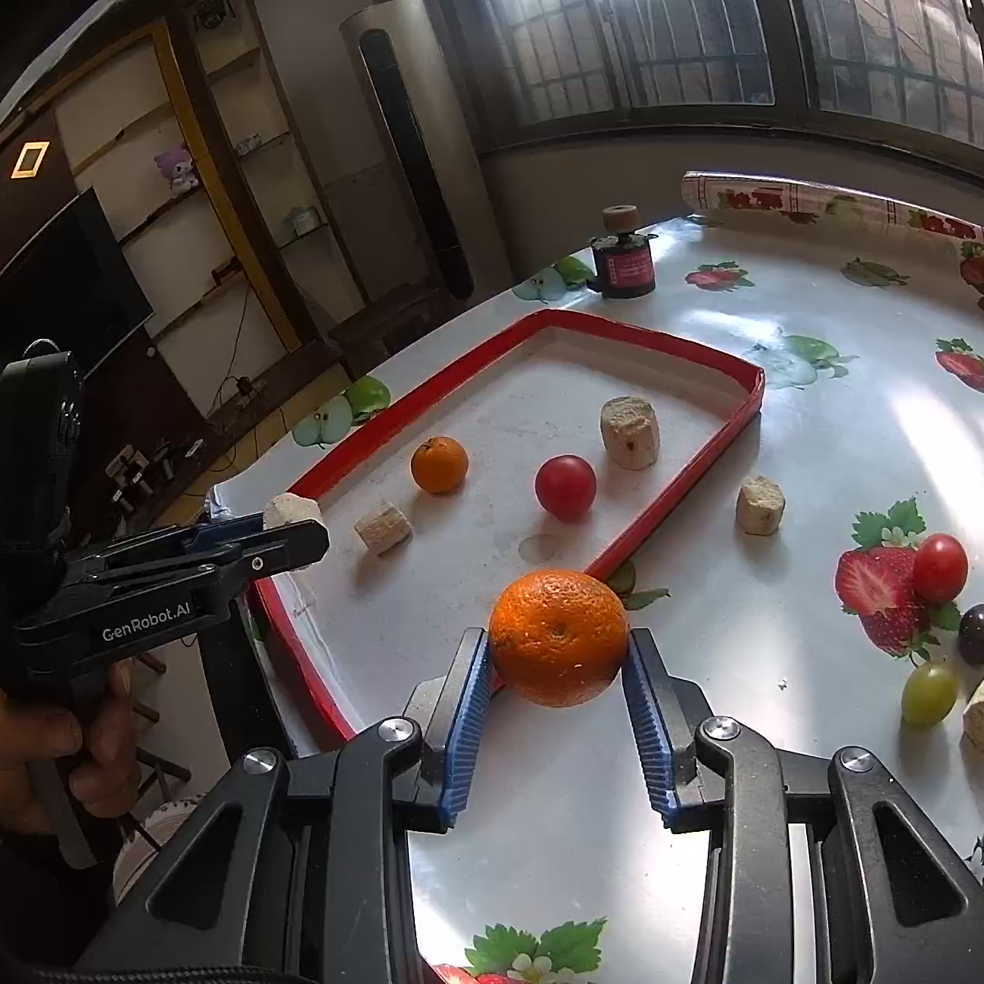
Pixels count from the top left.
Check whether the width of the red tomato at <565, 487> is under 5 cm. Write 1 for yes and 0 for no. 1
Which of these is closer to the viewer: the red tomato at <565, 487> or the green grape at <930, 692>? The green grape.
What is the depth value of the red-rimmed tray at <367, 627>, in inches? 9.1 in.
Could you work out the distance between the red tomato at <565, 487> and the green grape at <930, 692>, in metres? 0.194 m.
